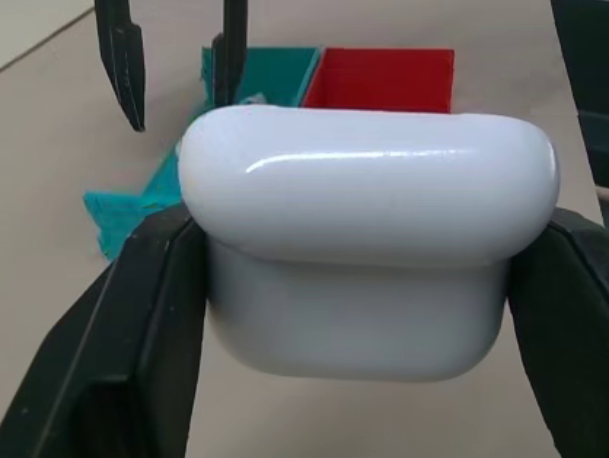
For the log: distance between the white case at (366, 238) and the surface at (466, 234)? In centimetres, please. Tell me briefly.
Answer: I'd say 1.3 cm.
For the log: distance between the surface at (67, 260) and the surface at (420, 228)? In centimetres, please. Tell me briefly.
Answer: I'd say 18.9 cm.
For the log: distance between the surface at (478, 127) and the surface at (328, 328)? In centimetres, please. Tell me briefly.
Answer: I'd say 3.7 cm.
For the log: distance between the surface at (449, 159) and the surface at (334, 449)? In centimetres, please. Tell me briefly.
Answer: I'd say 10.6 cm.
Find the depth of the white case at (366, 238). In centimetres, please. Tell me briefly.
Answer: The depth is 7.5 cm.
